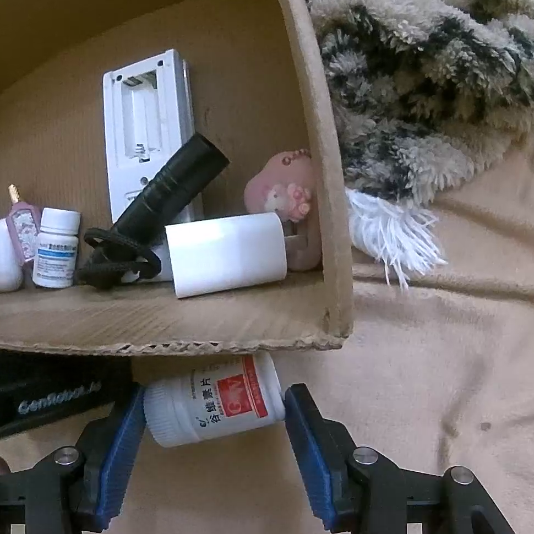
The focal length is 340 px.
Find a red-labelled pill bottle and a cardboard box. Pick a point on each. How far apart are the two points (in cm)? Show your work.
Red-labelled pill bottle: at (217, 402), depth ≈ 10.7 cm
Cardboard box: at (165, 349), depth ≈ 7.9 cm
Gap in the image plane ≈ 2.4 cm
Depth gap = 10.7 − 7.9 = 2.8 cm
Total distance = √(gap in the image plane² + depth gap²) = √(2.4² + 2.8²) = 3.7 cm
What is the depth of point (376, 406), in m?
0.131
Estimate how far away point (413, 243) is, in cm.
12.7
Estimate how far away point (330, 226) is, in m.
0.061
